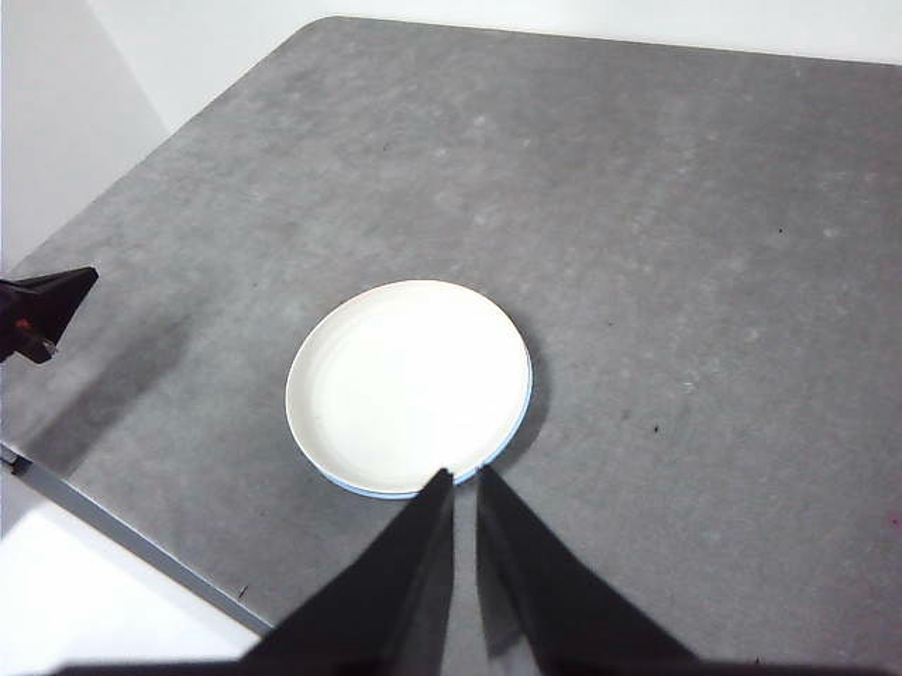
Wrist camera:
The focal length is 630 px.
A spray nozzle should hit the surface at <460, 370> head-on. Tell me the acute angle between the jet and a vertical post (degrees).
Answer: 4
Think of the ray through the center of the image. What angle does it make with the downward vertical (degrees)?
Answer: 40
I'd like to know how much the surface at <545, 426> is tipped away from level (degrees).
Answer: 0
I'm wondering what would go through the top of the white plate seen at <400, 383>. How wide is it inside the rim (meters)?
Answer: 0.196
